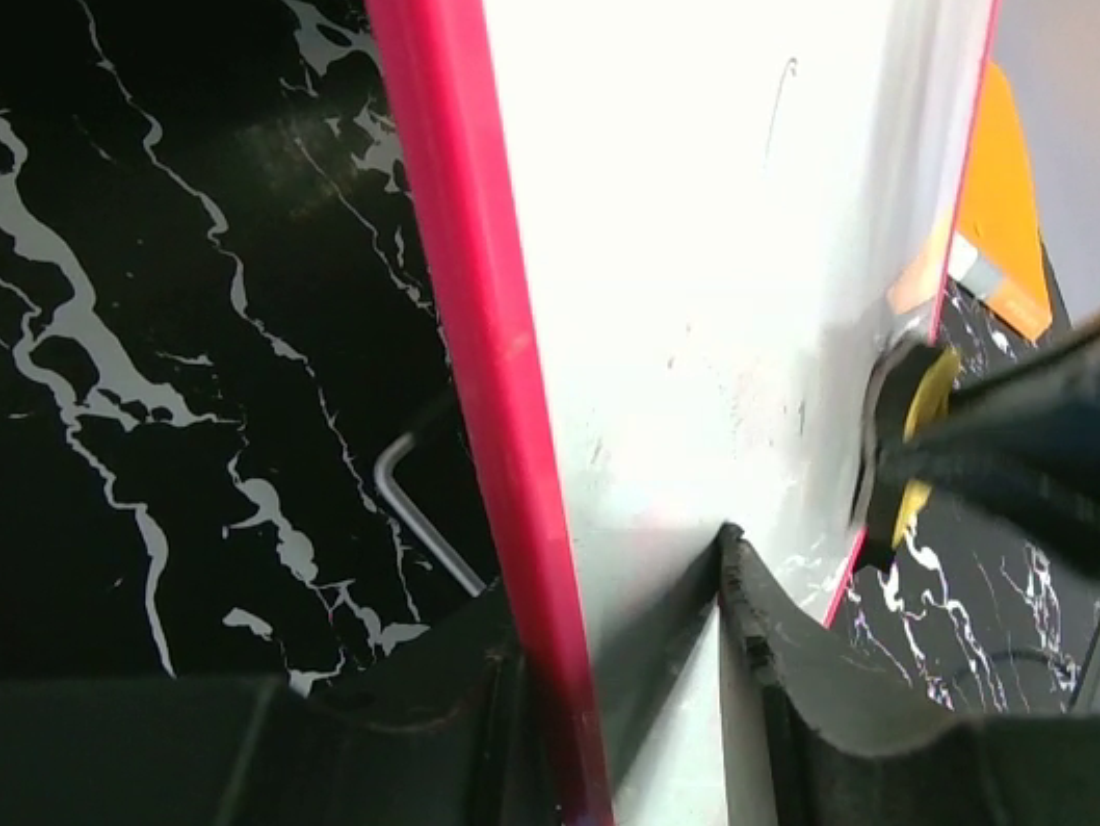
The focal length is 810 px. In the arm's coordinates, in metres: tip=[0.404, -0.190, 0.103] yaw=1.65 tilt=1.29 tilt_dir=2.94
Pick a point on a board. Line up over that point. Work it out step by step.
Board: at (683, 157)
Where the gripper would land: (396, 604)
Gap right in the image: about -0.042 m, after correcting for the viewing angle (in raw pixels, the point is right of the landing spot)
Gap up in the image: about 0.037 m
Image right, in the arm's axes = (cos(yaw), sin(yaw)) = (cos(1.65), sin(1.65)) = (-0.079, 0.997)
Image up, in the arm's axes = (-sin(yaw), cos(yaw)) = (-0.997, -0.079)
Move = gap right * image right + gap up * image up = -0.042 * (-0.079, 0.997) + 0.037 * (-0.997, -0.079) = (-0.034, -0.045) m
Target = tip + move = (0.404, -0.190) + (-0.034, -0.045) = (0.370, -0.235) m
Distance to move = sqrt((-0.034)^2 + (-0.045)^2) = 0.056 m
Lined up already (within 0.02 m)? 0.056 >= 0.02, so no
